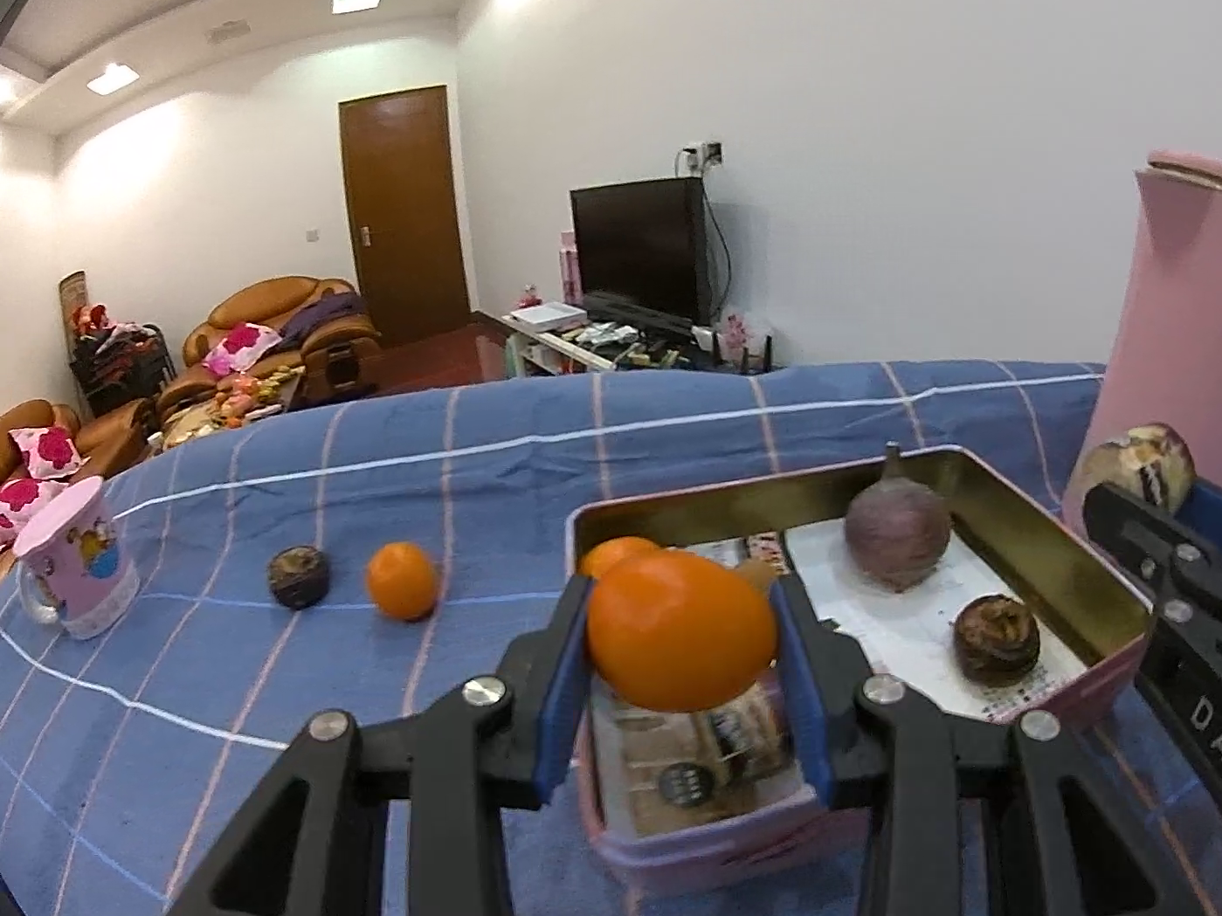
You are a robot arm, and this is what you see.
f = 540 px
Trimming a strip off just one side edge, which side, left or right, would you crop to cut out the dark fruit near (895, 521) but keep the orange near (681, 631)?
right
Moving at the same steady speed straight from the camera, which could the gripper reach last, the dark fruit near (895, 521) or the orange near (681, 631)?
the dark fruit
Which way would you flick the orange near (681, 631), left or right from the camera's view, to widen its gap to the dark fruit near (895, 521)?
left
